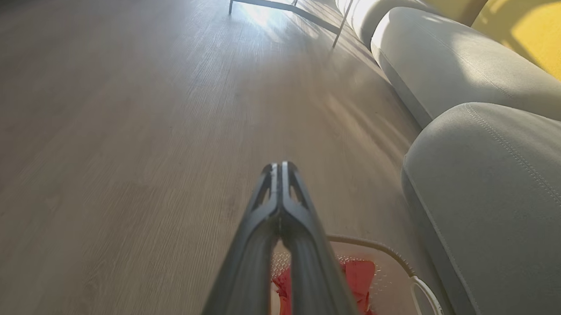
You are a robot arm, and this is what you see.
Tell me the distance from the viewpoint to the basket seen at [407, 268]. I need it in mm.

It's 457 mm away.

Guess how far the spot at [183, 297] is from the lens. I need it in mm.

Around 484 mm.

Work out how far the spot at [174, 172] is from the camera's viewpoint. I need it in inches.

Roughly 26.8 in from the viewpoint.

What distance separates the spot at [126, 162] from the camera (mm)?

It's about 668 mm away.

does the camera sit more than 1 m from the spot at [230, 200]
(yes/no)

No.

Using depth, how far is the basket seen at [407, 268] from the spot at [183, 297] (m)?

Close to 0.394 m.

